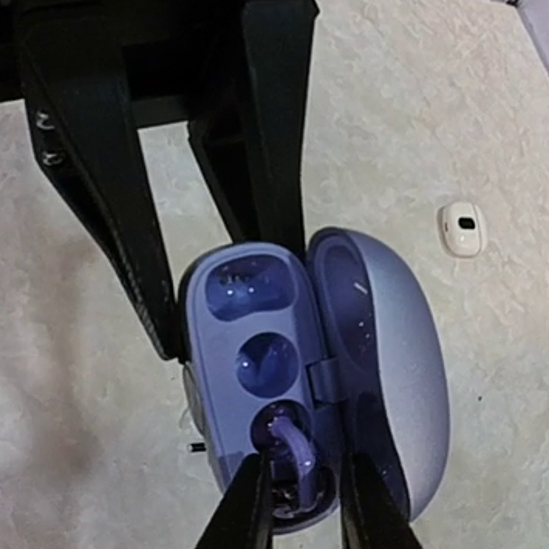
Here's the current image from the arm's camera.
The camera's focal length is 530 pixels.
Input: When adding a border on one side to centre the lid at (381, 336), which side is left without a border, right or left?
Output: left
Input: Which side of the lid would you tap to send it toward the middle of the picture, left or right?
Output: right
